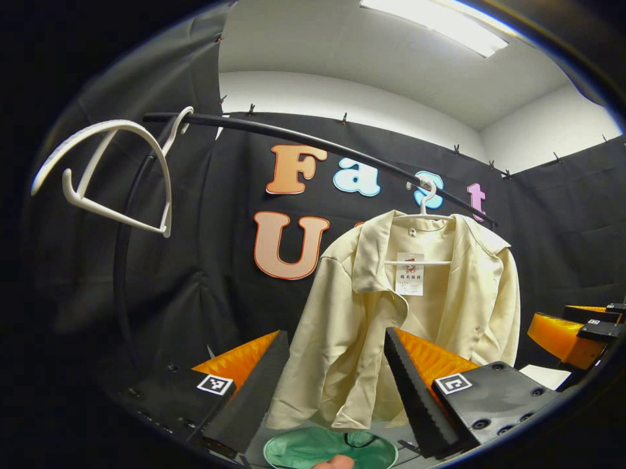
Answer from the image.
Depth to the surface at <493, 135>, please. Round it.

146 centimetres from the camera.

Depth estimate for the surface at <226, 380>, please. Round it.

Approximately 7 centimetres.

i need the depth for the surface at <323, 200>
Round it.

Roughly 90 centimetres.

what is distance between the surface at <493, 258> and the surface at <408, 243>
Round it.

That's roughly 16 centimetres.

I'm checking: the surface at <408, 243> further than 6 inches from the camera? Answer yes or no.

Yes

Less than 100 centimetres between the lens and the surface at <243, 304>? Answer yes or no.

Yes

